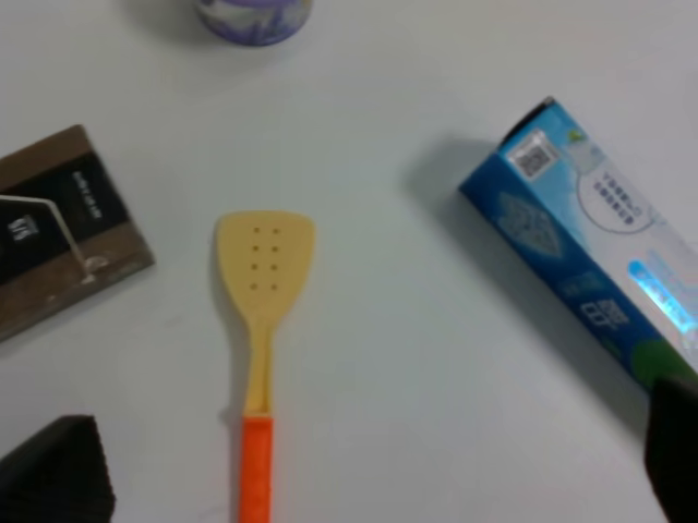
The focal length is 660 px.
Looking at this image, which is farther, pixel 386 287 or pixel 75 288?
pixel 386 287

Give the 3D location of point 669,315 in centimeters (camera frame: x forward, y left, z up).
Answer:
(29.3, -13.7, -2.2)

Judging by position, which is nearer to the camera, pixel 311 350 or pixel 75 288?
pixel 75 288

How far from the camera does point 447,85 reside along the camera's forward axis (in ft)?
1.18

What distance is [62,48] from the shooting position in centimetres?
33.4

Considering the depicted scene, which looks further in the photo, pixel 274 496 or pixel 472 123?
pixel 472 123

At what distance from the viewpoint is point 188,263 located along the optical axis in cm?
32.4

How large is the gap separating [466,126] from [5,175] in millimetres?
223

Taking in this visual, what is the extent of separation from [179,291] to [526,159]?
0.571ft

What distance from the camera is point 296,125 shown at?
344 millimetres

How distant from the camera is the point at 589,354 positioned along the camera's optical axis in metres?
0.34

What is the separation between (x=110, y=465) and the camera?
302mm

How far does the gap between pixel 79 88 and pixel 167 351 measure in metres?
0.14

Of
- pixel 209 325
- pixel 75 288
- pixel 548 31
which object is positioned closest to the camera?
pixel 75 288

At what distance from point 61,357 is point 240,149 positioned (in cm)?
13.1

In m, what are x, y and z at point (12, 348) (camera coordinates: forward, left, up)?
(0.306, 0.157, -0.038)

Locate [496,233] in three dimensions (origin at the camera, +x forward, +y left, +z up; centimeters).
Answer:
(34.6, -7.4, 1.7)

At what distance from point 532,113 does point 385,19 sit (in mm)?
109

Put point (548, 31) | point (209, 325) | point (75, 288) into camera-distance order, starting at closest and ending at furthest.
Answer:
point (75, 288) → point (209, 325) → point (548, 31)

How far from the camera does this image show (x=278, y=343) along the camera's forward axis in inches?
12.68

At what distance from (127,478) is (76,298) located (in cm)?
8.5

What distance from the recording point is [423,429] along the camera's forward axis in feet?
1.06

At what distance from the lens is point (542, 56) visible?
14.56 inches
